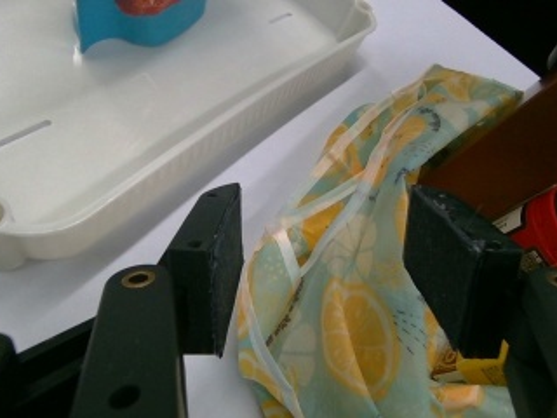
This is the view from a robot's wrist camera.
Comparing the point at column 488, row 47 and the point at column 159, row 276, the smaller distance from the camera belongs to the point at column 159, row 276.
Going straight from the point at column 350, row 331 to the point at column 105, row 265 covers 0.116 m.
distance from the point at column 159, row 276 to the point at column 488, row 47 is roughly 0.526 m
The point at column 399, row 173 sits 0.160 m from the camera.
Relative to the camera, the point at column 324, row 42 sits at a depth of 0.336 m.
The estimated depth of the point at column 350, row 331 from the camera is 0.154 m.
